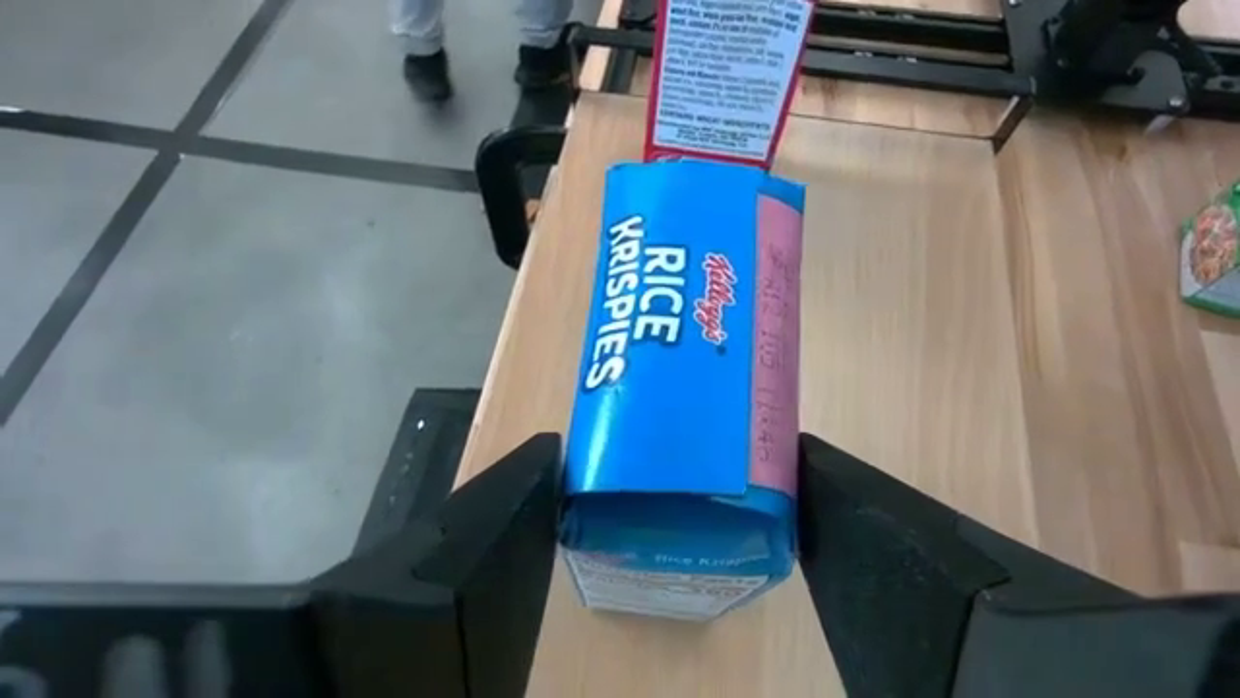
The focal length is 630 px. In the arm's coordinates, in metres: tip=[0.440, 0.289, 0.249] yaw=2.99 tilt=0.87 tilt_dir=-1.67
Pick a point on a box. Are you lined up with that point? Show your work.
Box: at (679, 522)
Spot straight below the gripper: (682, 463)
Gap right in the image ≈ -0.002 m
Gap up in the image ≈ -0.013 m
Image right, in the arm's axes = (cos(yaw), sin(yaw)) = (cos(2.99), sin(2.99)) = (-0.989, 0.151)
Image up, in the arm's axes = (-sin(yaw), cos(yaw)) = (-0.151, -0.989)
Move = gap right · image right + gap up · image up = -0.002 · (-0.989, 0.151) + (-0.013) · (-0.151, -0.989) = (0.004, 0.013) m
New position = tip + move = (0.440, 0.289) + (0.004, 0.013) = (0.444, 0.302) m
Length of the move = √(0.004² + 0.013²) = 0.014 m
Lined up (within 0.02 m)? 0.014 < 0.02, so yes
